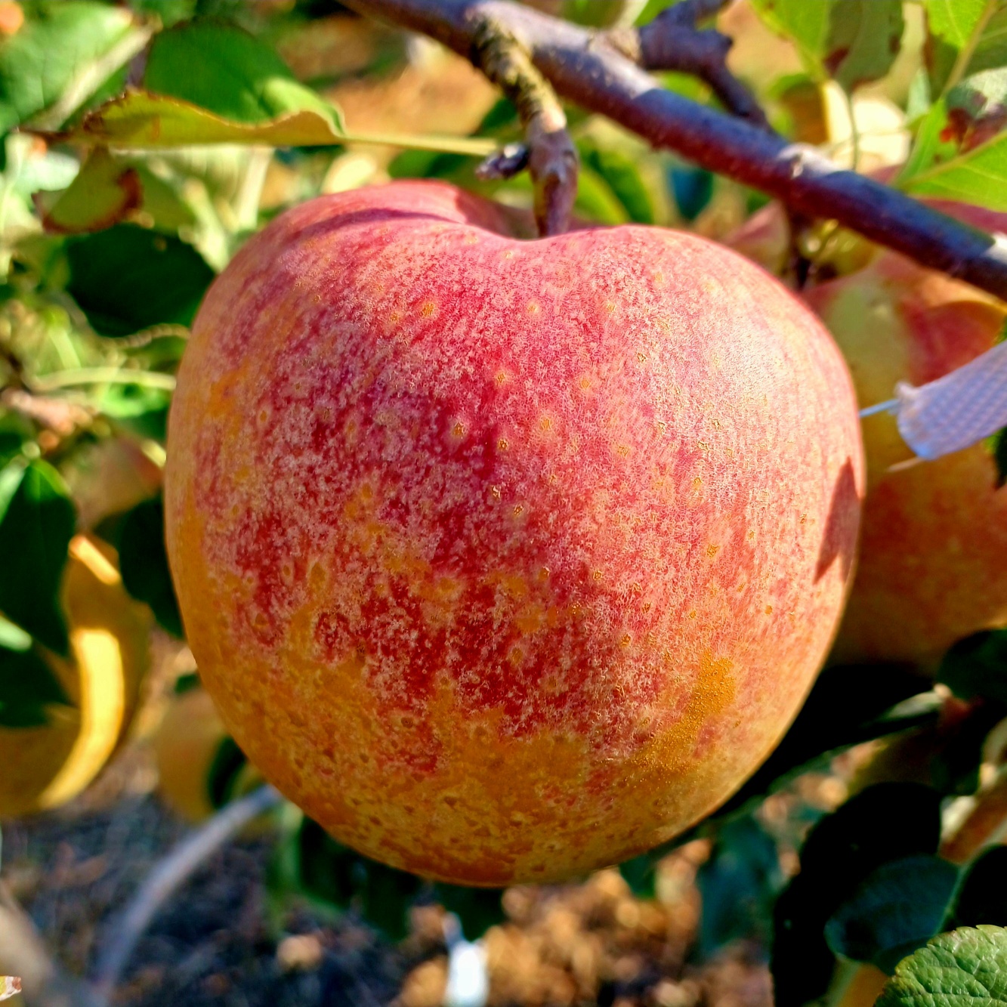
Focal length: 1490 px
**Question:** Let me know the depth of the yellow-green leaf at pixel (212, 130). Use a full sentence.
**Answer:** The camera's distance to the yellow-green leaf at pixel (212, 130) comes out to 0.190 meters.

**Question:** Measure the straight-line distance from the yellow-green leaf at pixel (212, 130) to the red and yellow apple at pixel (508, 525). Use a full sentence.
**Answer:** The distance from the yellow-green leaf at pixel (212, 130) to the red and yellow apple at pixel (508, 525) is 0.065 meters.

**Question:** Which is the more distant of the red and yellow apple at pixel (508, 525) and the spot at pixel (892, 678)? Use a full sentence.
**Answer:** Between the spot at pixel (892, 678) and the red and yellow apple at pixel (508, 525), the one that lies farther from the camera is the spot at pixel (892, 678).

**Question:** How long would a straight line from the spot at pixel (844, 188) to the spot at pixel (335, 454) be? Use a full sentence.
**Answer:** From the spot at pixel (844, 188) to the spot at pixel (335, 454) it is 0.081 meters.

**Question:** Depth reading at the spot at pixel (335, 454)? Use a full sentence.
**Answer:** Looking through the camera, the spot at pixel (335, 454) is about 0.175 meters away.

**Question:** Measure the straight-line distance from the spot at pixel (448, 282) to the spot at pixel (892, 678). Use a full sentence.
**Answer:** The distance of the spot at pixel (448, 282) from the spot at pixel (892, 678) is about 0.095 meters.

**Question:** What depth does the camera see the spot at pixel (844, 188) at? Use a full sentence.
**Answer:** From the viewpoint of this photo, the spot at pixel (844, 188) is 0.203 meters away.

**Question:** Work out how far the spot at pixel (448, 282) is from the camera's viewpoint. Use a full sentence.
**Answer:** The distance from the camera to the spot at pixel (448, 282) is 0.181 meters.

